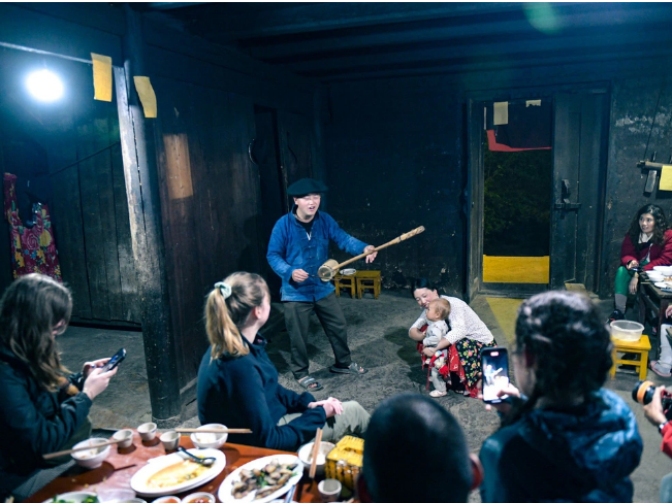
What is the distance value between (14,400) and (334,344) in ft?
11.7

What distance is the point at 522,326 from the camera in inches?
74.3

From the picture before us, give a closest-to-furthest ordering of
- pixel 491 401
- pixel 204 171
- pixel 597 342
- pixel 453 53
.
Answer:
pixel 597 342 → pixel 491 401 → pixel 204 171 → pixel 453 53

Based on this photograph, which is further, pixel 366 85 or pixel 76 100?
pixel 366 85

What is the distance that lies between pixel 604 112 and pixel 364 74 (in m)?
3.62

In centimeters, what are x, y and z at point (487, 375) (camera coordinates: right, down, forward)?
(84, 69, 277)

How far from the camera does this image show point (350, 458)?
2.15m

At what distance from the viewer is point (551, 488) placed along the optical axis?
5.61ft

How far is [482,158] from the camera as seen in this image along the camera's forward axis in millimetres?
8341

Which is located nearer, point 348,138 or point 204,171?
point 204,171

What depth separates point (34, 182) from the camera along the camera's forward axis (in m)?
6.76

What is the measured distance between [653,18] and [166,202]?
16.0 feet

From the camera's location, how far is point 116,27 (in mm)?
3851

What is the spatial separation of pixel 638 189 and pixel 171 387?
702 centimetres

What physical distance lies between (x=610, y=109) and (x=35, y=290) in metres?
7.66

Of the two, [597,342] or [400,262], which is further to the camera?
[400,262]

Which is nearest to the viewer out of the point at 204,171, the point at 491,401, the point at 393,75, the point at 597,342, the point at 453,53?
the point at 597,342

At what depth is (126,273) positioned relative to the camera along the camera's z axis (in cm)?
677

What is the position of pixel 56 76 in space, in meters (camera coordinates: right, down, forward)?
(-3.50, -2.19, 6.20)

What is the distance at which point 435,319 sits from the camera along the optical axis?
4764mm

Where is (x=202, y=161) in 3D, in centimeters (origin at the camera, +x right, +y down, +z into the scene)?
(-134, -91, 502)

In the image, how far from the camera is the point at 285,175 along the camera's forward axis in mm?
7047

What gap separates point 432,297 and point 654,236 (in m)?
3.44
